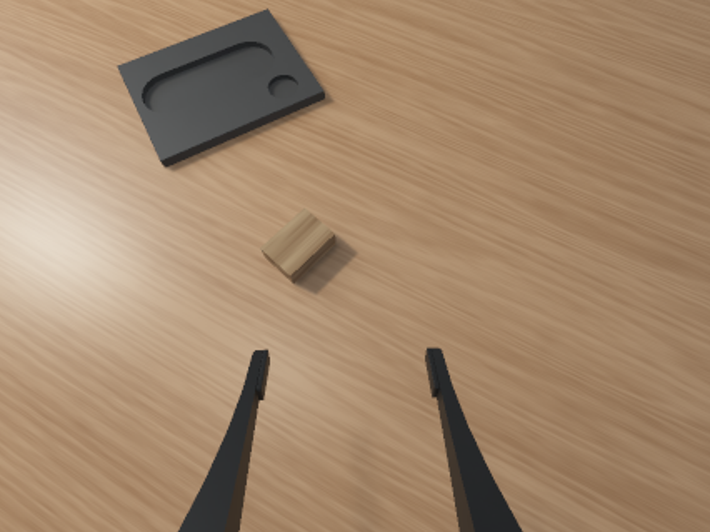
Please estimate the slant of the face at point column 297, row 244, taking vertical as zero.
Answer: 90 degrees.
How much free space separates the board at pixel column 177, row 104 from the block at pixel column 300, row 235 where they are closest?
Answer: 99 millimeters.
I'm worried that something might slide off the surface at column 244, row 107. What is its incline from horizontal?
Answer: 0 degrees.
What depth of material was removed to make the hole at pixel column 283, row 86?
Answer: 5 millimeters.
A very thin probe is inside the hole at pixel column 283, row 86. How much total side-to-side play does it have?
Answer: 27 millimeters.
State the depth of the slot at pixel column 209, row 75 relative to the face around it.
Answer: 6 millimeters.
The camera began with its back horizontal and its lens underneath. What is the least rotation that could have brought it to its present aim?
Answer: 21 degrees.
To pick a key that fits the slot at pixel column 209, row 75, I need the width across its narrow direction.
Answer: 47 millimeters.
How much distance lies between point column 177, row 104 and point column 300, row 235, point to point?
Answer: 178 millimeters.
